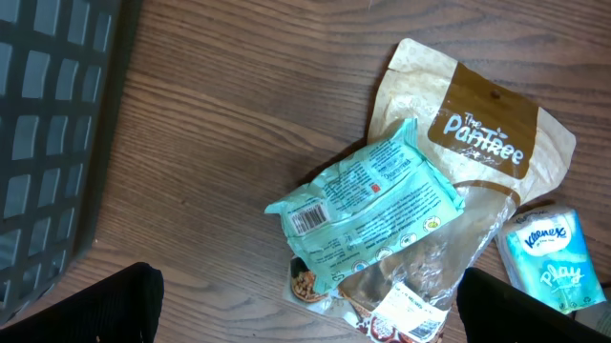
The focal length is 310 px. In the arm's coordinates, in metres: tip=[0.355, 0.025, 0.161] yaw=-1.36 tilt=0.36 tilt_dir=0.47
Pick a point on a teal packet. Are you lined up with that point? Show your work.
Teal packet: at (380, 199)
Going straight down, the gripper lands at: (322, 198)
Offset right in the picture ≈ 0.040 m
Offset up in the picture ≈ 0.003 m
Picture right, in the arm's axes = (cos(yaw), sin(yaw)) = (cos(-1.36), sin(-1.36)) = (0.209, -0.978)
Picture up, in the arm's axes = (-sin(yaw), cos(yaw)) = (0.978, 0.209)
Move = offset right · picture right + offset up · picture up = 0.040 · (0.209, -0.978) + 0.003 · (0.978, 0.209) = (0.011, -0.038) m
New position = tip + move = (0.355, 0.025) + (0.011, -0.038) = (0.366, -0.013) m
Length of the move = √(0.011² + (-0.038)²) = 0.040 m
Lined up (within 0.02 m)? 0.040 ≥ 0.02, so no
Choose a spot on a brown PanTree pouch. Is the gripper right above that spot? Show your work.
Brown PanTree pouch: at (493, 141)
Going straight down, the gripper lands at: (322, 198)
Offset right in the picture ≈ 0.114 m
Offset up in the picture ≈ 0.043 m
Picture right, in the arm's axes = (cos(yaw), sin(yaw)) = (cos(-1.36), sin(-1.36)) = (0.209, -0.978)
Picture up, in the arm's axes = (-sin(yaw), cos(yaw)) = (0.978, 0.209)
Move = offset right · picture right + offset up · picture up = 0.114 · (0.209, -0.978) + 0.043 · (0.978, 0.209) = (0.066, -0.103) m
New position = tip + move = (0.355, 0.025) + (0.066, -0.103) = (0.421, -0.078) m
Length of the move = √(0.066² + (-0.103)²) = 0.122 m
Lined up (within 0.02 m)? 0.122 ≥ 0.02, so no
